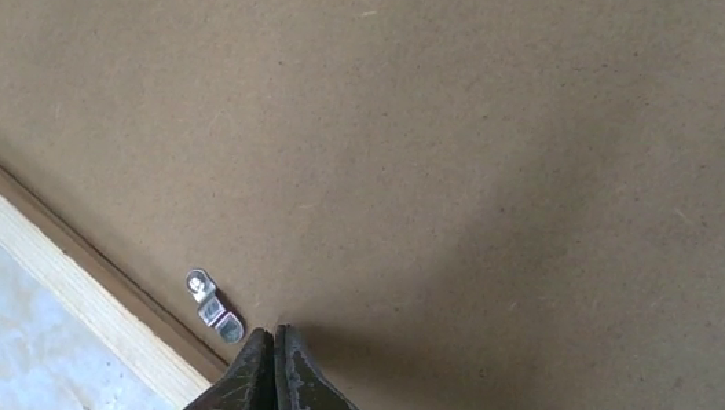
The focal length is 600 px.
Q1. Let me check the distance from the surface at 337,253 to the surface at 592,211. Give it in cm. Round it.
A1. The distance is about 6 centimeters.

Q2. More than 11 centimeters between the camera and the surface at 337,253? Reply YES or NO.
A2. YES

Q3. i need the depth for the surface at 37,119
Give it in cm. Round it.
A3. The depth is 17 centimeters.

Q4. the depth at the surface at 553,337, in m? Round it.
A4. Estimated at 0.13 meters.

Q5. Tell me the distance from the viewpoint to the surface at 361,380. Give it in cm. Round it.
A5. It's roughly 14 centimeters from the lens.

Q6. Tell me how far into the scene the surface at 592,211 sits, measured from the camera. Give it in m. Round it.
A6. Maybe 0.13 meters.

